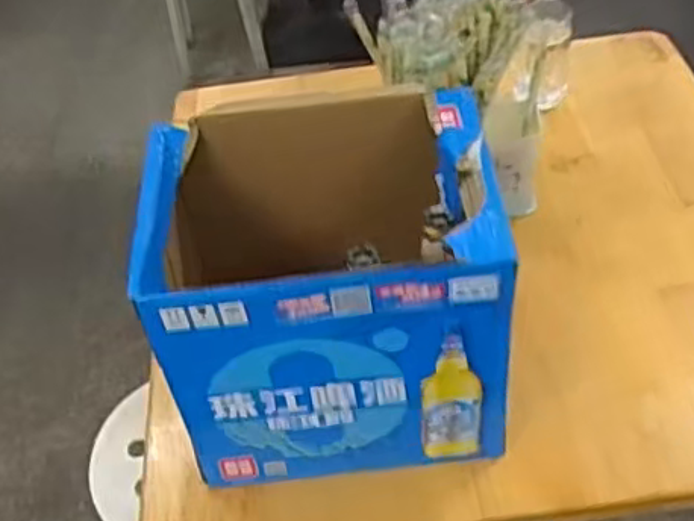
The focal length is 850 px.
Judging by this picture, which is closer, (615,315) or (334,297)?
(334,297)

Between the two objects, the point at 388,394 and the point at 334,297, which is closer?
the point at 334,297

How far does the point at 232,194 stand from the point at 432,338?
257 mm

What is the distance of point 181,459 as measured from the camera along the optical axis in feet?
2.848

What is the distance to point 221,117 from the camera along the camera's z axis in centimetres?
80.7

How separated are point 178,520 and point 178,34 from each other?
72.71 inches

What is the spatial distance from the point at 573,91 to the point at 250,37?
1457 millimetres

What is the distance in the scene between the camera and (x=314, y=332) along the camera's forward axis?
2.251 feet

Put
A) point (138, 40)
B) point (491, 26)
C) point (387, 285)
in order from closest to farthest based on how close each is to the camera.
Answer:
point (387, 285), point (491, 26), point (138, 40)

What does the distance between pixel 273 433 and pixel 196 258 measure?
189 mm

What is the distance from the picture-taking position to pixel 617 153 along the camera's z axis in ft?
3.604

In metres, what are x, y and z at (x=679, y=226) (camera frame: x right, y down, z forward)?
(0.397, -0.041, 1.017)

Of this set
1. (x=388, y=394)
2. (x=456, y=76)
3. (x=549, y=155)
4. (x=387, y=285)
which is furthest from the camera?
(x=549, y=155)

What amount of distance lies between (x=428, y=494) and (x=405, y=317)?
0.239 meters

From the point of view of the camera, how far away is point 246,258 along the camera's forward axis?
851 mm

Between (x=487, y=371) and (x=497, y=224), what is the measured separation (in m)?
0.143

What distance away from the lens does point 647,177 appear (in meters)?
1.070

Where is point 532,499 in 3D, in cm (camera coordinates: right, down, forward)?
(17.7, 22.7, 81.4)

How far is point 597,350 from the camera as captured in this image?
3.010 ft

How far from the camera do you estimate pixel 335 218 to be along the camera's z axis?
2.768 feet

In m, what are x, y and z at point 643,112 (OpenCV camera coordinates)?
(0.395, -0.197, 1.137)

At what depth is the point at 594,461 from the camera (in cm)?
82.6

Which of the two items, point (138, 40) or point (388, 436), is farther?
point (138, 40)
